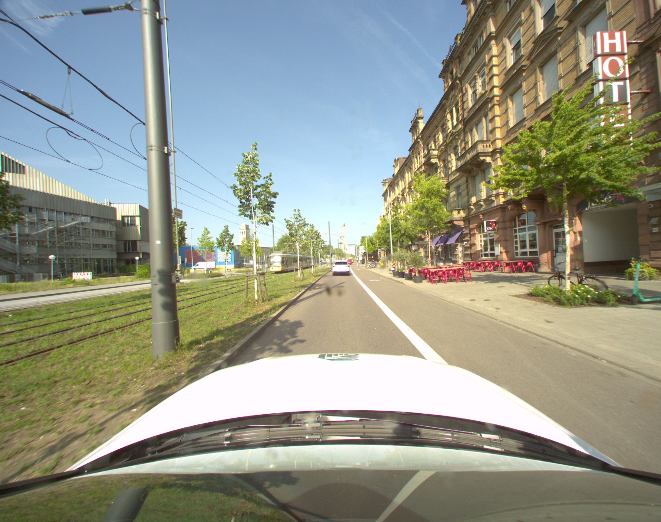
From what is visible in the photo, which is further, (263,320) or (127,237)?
(127,237)

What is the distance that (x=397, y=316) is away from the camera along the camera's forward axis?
6615mm

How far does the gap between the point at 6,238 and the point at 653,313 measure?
67.4 m

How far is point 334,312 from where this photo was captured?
736 cm

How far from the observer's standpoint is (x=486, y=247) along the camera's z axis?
2040cm

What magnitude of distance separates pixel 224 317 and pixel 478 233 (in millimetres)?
20240

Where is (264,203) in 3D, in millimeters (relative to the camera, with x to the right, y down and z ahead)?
(-2579, -2004, 8996)

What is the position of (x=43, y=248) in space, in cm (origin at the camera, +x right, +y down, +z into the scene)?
(-5090, -184, 4312)

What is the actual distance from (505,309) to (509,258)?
41.7 feet

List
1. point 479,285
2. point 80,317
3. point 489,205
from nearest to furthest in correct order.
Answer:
point 80,317 → point 479,285 → point 489,205

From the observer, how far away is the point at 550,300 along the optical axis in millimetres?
7276

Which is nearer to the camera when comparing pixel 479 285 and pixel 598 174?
pixel 598 174

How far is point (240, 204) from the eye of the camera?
909 cm

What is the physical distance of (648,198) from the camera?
923cm

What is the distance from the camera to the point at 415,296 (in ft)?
32.8

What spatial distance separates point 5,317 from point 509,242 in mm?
25403

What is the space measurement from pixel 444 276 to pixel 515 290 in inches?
154

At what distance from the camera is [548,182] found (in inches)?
321

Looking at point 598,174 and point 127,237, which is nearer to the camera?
point 598,174

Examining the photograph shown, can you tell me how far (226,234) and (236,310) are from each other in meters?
23.7

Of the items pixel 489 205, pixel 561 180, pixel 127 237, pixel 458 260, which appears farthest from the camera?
pixel 127 237

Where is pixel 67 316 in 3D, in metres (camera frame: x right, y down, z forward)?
(-9.36, 1.97, 8.66)

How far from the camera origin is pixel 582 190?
8.05m
